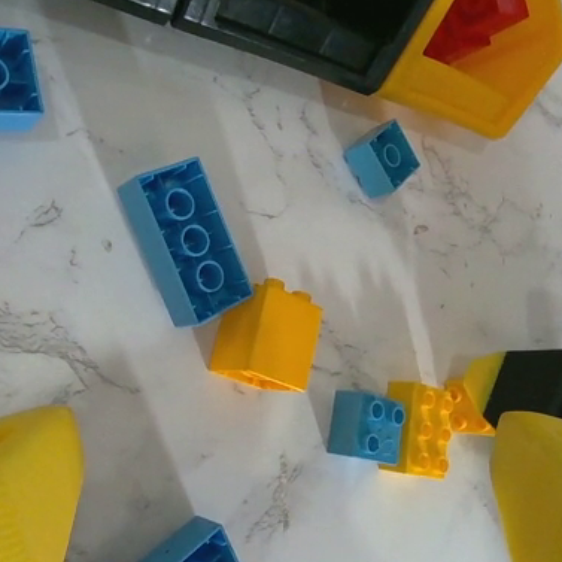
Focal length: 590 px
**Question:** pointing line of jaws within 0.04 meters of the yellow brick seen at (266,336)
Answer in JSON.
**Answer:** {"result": false}

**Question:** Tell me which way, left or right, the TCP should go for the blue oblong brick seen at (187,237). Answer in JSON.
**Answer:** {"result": "left"}

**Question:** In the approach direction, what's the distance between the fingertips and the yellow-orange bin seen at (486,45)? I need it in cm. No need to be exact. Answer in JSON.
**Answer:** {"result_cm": 34}

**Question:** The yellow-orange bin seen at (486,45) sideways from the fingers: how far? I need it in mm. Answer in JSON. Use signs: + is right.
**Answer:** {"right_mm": 129}

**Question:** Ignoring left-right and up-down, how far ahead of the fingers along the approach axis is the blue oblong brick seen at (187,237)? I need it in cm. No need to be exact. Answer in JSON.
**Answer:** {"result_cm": 15}

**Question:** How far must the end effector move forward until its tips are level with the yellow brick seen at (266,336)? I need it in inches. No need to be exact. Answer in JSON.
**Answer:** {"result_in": 5}

